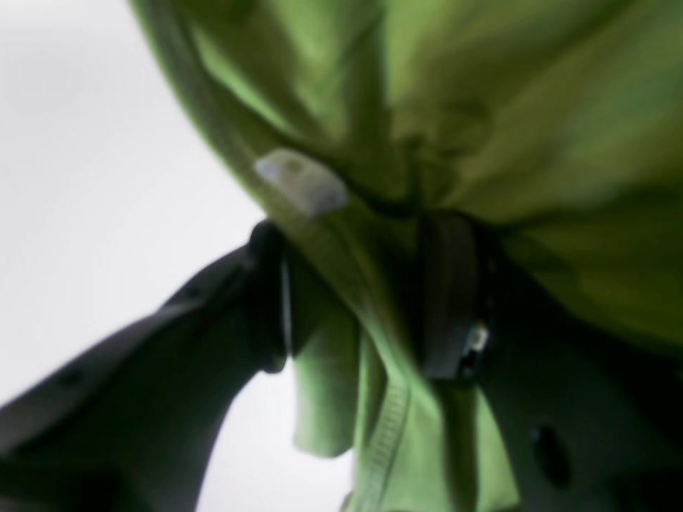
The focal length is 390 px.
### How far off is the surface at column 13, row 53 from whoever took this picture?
The camera is separated from the surface at column 13, row 53 by 23.6 centimetres.

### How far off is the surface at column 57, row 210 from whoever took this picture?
The camera is separated from the surface at column 57, row 210 by 25.4 centimetres.

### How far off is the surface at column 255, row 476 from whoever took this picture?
The camera is separated from the surface at column 255, row 476 by 21.5 centimetres.

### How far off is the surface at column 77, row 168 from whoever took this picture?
The camera is separated from the surface at column 77, row 168 by 23.0 centimetres.

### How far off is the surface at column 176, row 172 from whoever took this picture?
The camera is separated from the surface at column 176, row 172 by 18.7 centimetres.

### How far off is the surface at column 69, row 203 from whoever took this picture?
The camera is separated from the surface at column 69, row 203 by 24.4 centimetres.

